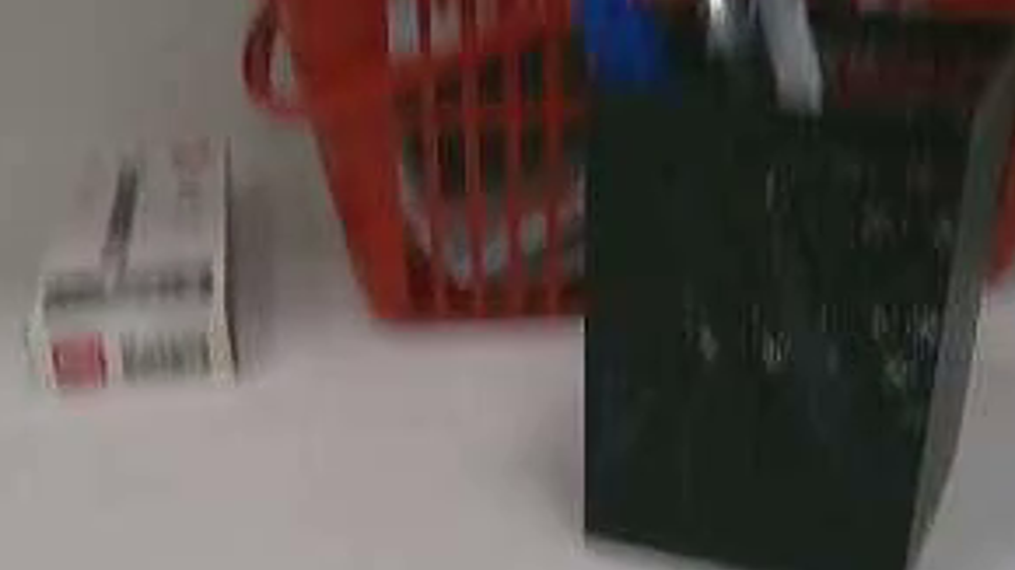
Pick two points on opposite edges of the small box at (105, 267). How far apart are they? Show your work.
Actual size ≈ 5.9 cm
Opposite edges: (38, 271), (230, 260)
Size in pixels = sqrt((230 - 38)^2 + (271 - 260)^2) = 192 px
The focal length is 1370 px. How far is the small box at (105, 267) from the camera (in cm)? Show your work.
Distance = focal length * actual size / size in pixels = 1370 * 5.9 / 192 = 42.1 cm
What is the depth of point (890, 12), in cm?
29.4
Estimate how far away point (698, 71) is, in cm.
29.1
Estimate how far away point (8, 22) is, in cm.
51.8
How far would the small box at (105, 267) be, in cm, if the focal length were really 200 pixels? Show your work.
Distance = focal length * actual size / size in pixels = 200 * 5.9 / 192 = 6.1 cm
